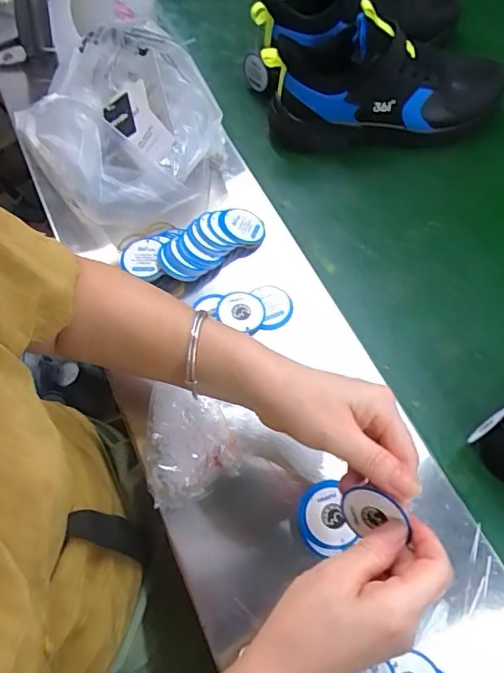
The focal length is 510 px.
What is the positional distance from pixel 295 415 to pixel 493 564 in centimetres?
23.6

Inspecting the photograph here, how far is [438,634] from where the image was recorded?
0.393 meters

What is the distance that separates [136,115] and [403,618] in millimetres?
533

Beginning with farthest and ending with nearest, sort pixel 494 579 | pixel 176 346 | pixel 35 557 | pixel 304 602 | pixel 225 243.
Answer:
pixel 225 243 > pixel 494 579 > pixel 176 346 > pixel 35 557 > pixel 304 602

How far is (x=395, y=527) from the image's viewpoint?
1.034 ft

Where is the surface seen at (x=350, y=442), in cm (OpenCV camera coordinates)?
(6.0, 6.4, 30.9)

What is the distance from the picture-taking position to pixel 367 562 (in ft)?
0.964

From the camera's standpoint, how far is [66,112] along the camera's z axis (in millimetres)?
540

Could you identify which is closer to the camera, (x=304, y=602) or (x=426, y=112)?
(x=304, y=602)

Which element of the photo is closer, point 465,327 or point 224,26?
point 465,327

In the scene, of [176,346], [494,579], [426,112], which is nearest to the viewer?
[176,346]

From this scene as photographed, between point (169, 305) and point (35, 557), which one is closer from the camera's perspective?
point (35, 557)

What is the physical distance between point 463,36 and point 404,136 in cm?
19.6

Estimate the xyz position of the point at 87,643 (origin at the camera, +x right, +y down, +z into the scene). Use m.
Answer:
(-0.136, 0.255, 0.418)

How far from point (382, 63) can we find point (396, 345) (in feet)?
1.035

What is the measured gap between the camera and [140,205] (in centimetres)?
54.0

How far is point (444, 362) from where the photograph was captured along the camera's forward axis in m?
0.523

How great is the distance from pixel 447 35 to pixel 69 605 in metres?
0.800

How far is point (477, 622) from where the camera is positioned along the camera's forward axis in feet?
1.306

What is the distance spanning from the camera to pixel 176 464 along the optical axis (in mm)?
412

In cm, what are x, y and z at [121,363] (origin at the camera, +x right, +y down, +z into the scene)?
(-10.3, 2.1, 40.2)

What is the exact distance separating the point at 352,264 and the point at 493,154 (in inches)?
10.57

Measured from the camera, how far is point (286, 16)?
0.617m
